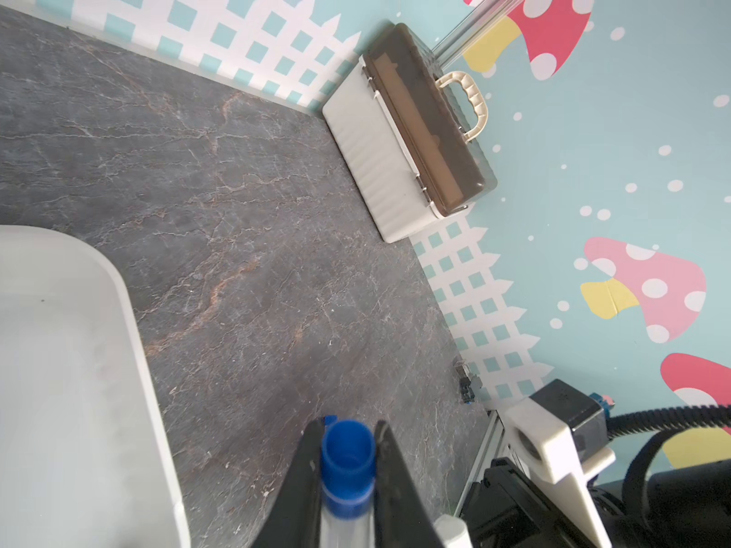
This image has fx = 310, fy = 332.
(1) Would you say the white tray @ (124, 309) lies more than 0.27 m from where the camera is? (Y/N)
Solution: N
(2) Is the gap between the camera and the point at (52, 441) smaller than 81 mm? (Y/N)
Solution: N
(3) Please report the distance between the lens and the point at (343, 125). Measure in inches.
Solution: In camera coordinates, the point at (343, 125) has a depth of 24 in.
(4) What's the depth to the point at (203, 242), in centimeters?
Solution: From the viewpoint of this photo, the point at (203, 242) is 33 cm away.
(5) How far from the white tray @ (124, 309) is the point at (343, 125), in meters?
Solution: The point at (343, 125) and the white tray @ (124, 309) sit about 0.53 m from each other.
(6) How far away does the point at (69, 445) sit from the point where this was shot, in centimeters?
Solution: The camera is separated from the point at (69, 445) by 20 cm.
